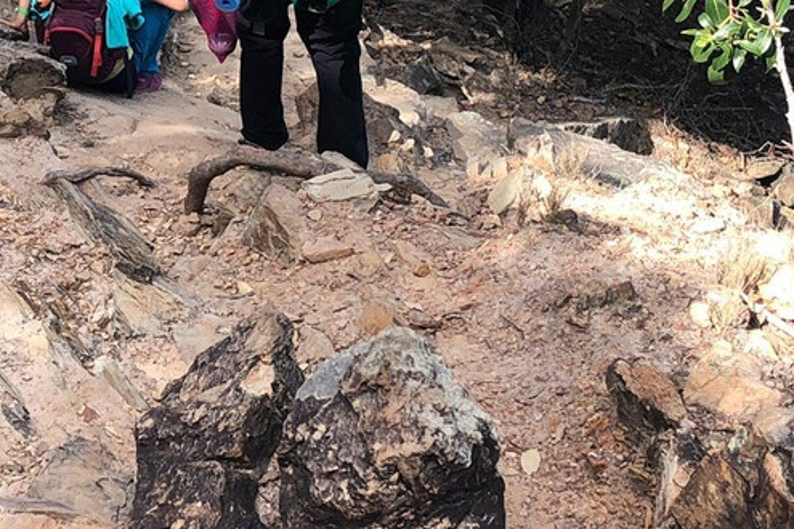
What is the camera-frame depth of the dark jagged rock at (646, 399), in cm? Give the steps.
Edges: (619, 358), (650, 439)
Actual size across the view ≈ 24.2 cm
Size in pixels = √((650 - 619)² + (439 - 358)²) = 87 px
Focal length ≈ 1390 px
Depth = focal length · actual size / size in pixels = 1390 · 24.2 / 87 = 386.6 cm
